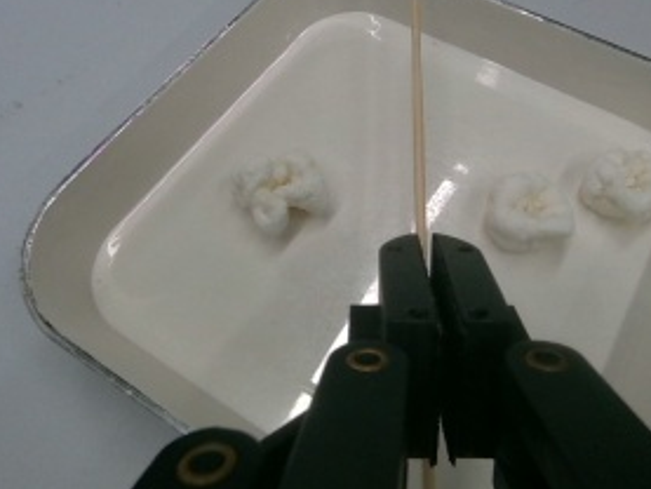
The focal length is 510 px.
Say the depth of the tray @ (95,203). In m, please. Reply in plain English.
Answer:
The depth of the tray @ (95,203) is 0.140 metres.
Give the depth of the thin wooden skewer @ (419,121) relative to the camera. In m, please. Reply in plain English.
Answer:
The distance from the camera to the thin wooden skewer @ (419,121) comes out to 0.154 metres.
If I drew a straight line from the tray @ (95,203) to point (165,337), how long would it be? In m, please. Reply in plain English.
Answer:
From the tray @ (95,203) to point (165,337) it is 0.040 metres.
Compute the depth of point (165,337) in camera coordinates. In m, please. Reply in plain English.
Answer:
Measured from the camera, point (165,337) is 0.132 metres away.
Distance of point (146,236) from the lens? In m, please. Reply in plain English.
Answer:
From the viewpoint of this photo, point (146,236) is 0.145 metres away.
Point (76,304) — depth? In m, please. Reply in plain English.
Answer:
Point (76,304) is at a depth of 0.130 metres.
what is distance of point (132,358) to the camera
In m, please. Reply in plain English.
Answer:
In camera coordinates, point (132,358) has a depth of 0.123 metres.
